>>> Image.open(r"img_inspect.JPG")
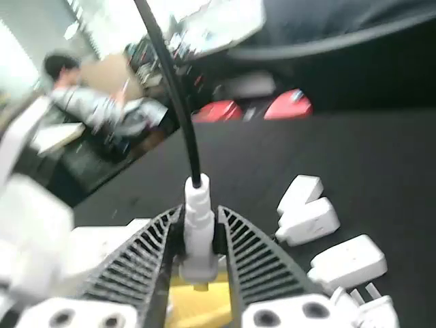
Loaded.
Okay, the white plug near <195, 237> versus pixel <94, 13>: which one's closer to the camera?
the white plug near <195, 237>

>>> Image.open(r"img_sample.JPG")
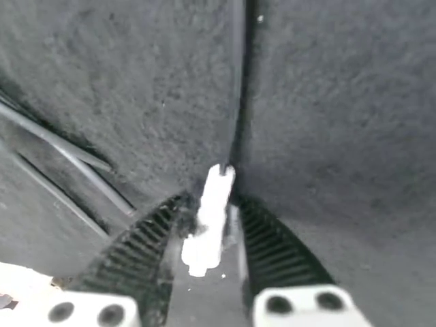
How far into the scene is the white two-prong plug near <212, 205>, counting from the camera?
4 inches

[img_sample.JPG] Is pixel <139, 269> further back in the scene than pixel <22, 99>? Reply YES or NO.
NO

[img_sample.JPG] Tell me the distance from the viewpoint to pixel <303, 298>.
3 inches

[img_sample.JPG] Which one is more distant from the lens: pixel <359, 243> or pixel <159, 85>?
pixel <359, 243>

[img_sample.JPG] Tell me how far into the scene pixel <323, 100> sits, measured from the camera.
3 inches

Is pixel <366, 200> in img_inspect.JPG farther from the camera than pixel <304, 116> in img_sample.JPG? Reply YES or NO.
YES

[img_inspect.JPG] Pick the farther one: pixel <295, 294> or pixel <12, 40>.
pixel <12, 40>

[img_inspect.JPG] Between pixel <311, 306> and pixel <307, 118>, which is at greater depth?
pixel <307, 118>

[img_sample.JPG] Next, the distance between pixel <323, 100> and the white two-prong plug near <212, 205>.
2 inches

